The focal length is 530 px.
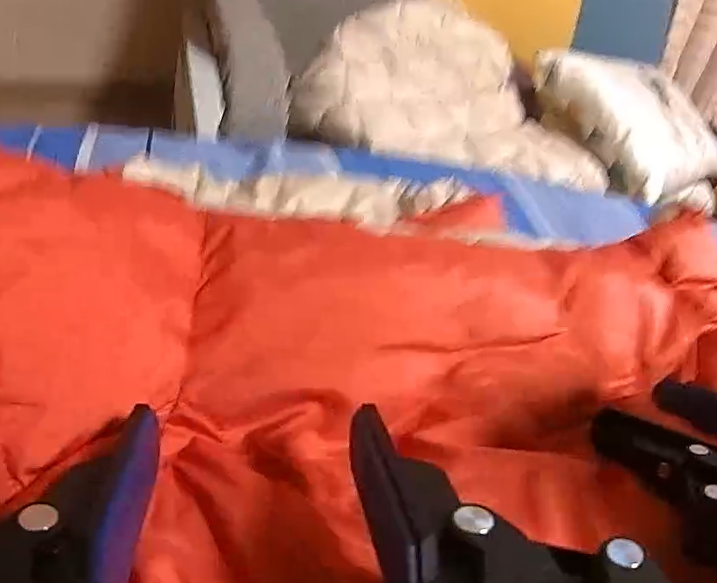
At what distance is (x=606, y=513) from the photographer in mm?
146

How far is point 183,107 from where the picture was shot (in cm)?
89.8

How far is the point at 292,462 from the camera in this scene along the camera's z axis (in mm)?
126

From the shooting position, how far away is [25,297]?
12.0cm

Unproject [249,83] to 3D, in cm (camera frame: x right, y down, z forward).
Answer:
(-10.6, -21.5, 50.9)

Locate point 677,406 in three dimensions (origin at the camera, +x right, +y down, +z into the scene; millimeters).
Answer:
(137, 47, 191)

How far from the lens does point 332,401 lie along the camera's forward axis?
142mm

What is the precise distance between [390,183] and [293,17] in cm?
70.5

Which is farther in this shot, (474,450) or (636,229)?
(636,229)

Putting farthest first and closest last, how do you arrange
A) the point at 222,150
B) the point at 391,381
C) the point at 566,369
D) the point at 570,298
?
the point at 222,150 → the point at 570,298 → the point at 566,369 → the point at 391,381

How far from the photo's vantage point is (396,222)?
268 millimetres

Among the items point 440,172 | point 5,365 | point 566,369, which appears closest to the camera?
point 5,365

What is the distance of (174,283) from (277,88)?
429 mm

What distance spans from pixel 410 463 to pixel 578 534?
83 mm

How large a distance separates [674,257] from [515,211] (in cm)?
18.0

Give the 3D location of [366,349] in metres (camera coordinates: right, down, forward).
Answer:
(0.003, 0.017, 0.156)

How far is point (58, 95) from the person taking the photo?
46.85 inches

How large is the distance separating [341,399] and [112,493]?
0.250ft

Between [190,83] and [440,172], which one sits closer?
[440,172]

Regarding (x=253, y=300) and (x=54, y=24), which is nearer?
(x=253, y=300)

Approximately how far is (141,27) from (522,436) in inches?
52.09

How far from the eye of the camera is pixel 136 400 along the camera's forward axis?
12.8 centimetres

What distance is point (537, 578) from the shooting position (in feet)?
0.213
